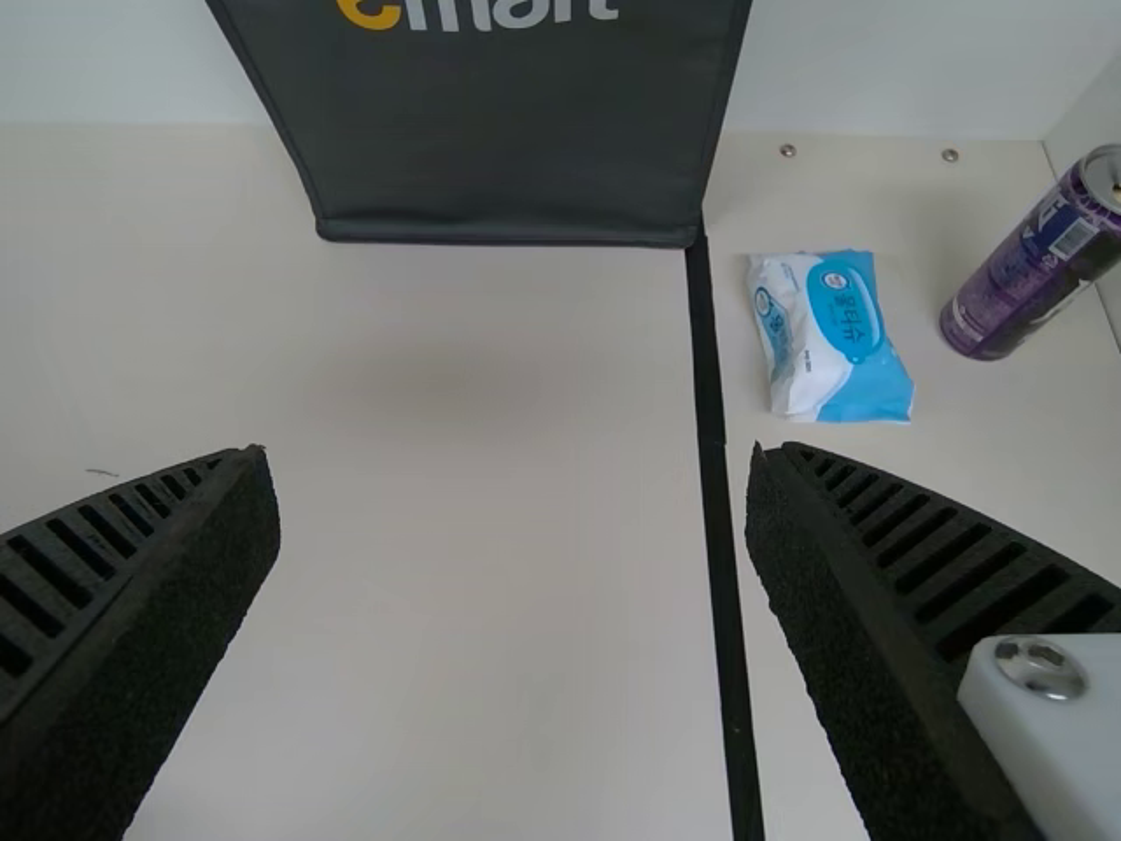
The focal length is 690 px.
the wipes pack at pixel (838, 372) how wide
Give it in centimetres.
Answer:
Just about 7.7cm.
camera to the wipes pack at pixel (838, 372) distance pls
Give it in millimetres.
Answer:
438mm from the camera.
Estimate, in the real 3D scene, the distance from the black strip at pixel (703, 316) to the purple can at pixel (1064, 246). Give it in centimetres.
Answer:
Around 22.3cm, point to point.
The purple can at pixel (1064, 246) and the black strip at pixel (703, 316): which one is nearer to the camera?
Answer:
Should be the purple can.
